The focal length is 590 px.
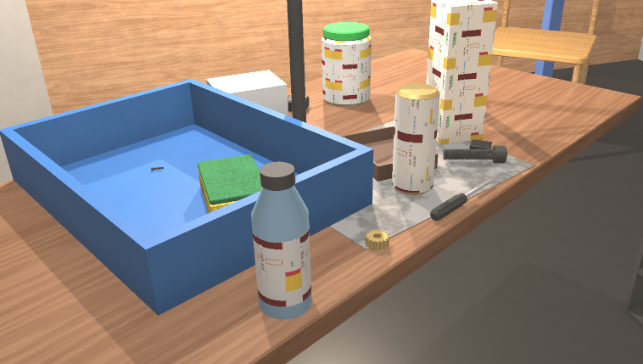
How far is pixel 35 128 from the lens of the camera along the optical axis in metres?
0.804

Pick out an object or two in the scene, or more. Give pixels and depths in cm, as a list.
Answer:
- bolt [478,154]: 82.7 cm
- box [461,64]: 84.0 cm
- gear [377,239]: 64.7 cm
- bottle [282,244]: 51.4 cm

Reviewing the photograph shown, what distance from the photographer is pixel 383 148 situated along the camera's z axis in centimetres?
87.8

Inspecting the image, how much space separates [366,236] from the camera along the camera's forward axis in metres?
0.653

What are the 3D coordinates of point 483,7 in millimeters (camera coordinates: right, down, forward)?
(221, -239, 810)

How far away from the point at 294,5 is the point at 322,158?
23.8 cm

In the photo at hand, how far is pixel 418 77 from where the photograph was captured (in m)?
1.189

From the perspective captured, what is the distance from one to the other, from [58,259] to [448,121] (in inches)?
21.96

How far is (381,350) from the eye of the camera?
1567 millimetres

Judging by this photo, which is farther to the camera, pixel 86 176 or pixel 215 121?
pixel 215 121

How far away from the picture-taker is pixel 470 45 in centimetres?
83.1

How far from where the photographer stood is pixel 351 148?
71.3cm

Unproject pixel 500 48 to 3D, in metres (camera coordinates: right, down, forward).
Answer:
(0.741, -0.553, 2.456)

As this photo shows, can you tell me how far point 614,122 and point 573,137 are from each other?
141 millimetres

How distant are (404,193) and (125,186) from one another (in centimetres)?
36.9

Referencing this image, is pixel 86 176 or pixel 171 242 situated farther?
pixel 86 176

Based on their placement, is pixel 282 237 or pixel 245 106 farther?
pixel 245 106

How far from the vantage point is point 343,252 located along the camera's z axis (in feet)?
2.125
